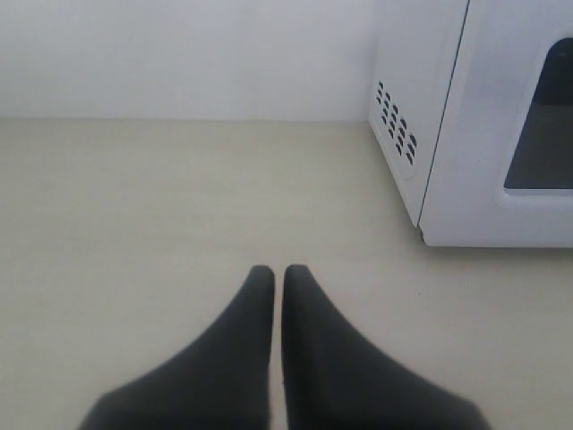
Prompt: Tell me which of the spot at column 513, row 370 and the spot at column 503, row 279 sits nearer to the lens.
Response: the spot at column 513, row 370

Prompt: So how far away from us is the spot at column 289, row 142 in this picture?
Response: 24 inches

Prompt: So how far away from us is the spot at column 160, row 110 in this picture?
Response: 25 inches

